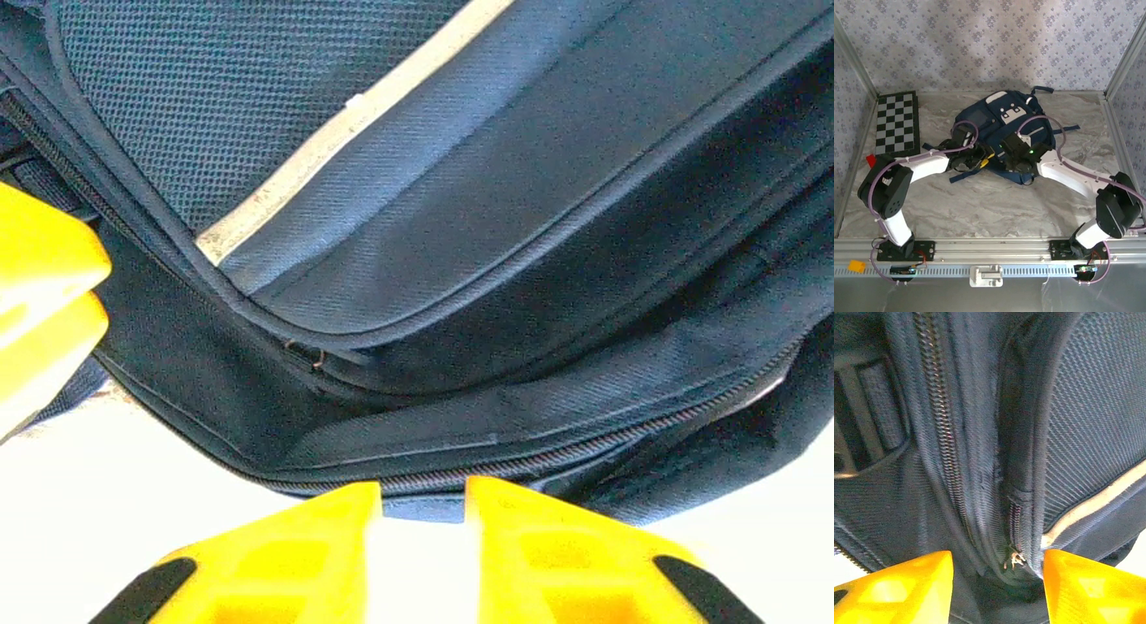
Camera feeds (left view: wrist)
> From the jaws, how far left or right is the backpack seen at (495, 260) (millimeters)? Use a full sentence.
To line the gripper up with the backpack seen at (495, 260), it needs to move 17 millimeters to the right.
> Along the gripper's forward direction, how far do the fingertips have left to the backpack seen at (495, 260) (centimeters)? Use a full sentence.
The fingertips would draw level with the backpack seen at (495, 260) after a forward move of 4.5 centimeters.
